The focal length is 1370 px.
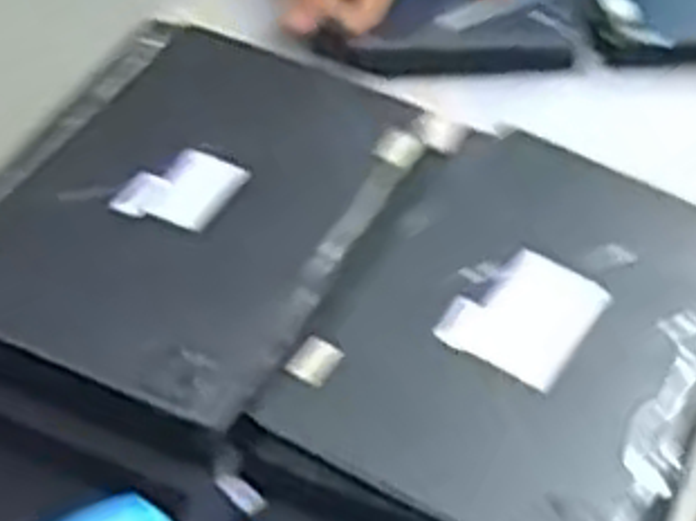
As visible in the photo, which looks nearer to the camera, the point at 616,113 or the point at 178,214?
the point at 178,214

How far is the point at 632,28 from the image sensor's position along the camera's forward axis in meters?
0.908

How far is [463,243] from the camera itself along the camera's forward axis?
2.280 ft

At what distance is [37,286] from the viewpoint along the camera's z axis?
66.1cm

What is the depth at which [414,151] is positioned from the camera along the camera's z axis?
2.462ft

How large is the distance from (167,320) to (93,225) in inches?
3.06

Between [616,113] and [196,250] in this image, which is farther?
[616,113]

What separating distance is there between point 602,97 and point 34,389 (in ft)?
1.464

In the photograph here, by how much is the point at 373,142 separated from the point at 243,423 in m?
0.198

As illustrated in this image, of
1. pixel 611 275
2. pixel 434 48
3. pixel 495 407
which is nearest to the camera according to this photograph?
pixel 495 407

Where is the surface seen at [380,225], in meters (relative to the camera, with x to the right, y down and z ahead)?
(0.017, -0.018, 0.705)

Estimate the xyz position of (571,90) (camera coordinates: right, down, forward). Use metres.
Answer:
(0.150, -0.114, 0.906)

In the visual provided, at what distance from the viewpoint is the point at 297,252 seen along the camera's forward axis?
27.06 inches

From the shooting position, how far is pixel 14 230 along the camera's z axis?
2.256 feet

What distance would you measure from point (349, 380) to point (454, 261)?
3.56 inches

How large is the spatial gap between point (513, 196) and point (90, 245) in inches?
8.62

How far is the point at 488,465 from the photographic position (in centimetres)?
60.8

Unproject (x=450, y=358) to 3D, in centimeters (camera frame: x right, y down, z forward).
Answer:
(4.8, 4.6, 64.6)

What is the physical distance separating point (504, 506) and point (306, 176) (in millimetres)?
221

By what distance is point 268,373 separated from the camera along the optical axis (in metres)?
0.638

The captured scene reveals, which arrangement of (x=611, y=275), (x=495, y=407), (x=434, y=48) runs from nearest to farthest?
1. (x=495, y=407)
2. (x=611, y=275)
3. (x=434, y=48)

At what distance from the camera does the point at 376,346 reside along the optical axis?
64.9 cm

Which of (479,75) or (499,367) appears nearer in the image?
(499,367)
